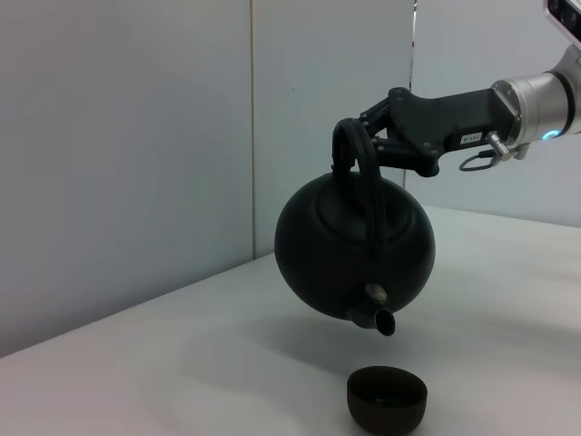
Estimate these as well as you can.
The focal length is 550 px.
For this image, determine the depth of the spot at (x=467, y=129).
In camera coordinates, the spot at (x=467, y=129) has a depth of 427 millimetres.
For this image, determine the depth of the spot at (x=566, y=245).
In camera coordinates, the spot at (x=566, y=245) has a depth of 752 millimetres.
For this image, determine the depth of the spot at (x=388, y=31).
In camera coordinates, the spot at (x=388, y=31) has a depth of 865 millimetres.
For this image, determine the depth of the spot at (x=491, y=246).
In camera coordinates, the spot at (x=491, y=246) has a depth of 749 millimetres.
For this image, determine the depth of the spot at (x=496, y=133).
In camera coordinates, the spot at (x=496, y=133) has a depth of 436 millimetres.
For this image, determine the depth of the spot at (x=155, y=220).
In camera coordinates, the spot at (x=155, y=220) has a depth of 570 millimetres.
